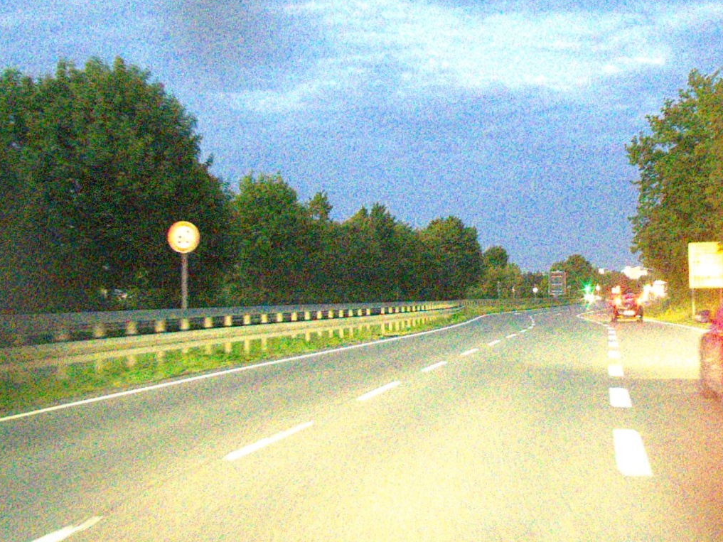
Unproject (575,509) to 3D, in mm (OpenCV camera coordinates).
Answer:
(1510, 1605, 7998)

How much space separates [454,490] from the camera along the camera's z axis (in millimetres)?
8796

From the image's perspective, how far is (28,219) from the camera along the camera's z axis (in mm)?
48328

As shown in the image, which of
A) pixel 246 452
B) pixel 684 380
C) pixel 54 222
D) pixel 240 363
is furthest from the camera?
pixel 54 222

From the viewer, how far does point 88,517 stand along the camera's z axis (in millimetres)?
7976

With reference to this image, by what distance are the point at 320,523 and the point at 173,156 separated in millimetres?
51573

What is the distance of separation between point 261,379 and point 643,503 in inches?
488

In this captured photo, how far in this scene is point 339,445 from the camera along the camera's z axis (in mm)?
11393

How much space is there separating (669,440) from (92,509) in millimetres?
6093

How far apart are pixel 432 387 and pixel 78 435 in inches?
282

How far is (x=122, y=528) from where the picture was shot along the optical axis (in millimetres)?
7502

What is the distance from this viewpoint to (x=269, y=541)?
707 centimetres

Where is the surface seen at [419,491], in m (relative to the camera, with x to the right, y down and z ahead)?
(0.45, 1.62, 8.81)

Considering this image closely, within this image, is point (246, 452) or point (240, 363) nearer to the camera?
point (246, 452)

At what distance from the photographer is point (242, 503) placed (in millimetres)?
8413

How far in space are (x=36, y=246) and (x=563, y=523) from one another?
163 feet

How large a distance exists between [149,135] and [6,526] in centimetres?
4986

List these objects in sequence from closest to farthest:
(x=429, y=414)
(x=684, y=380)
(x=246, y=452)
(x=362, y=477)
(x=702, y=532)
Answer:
1. (x=702, y=532)
2. (x=362, y=477)
3. (x=246, y=452)
4. (x=429, y=414)
5. (x=684, y=380)

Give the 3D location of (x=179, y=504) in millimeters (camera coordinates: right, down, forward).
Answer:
(-1286, 1583, 8300)

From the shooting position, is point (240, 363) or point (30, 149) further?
point (30, 149)

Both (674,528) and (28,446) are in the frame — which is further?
(28,446)

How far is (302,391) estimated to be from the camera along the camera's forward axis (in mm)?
17670

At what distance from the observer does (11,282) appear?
54233mm
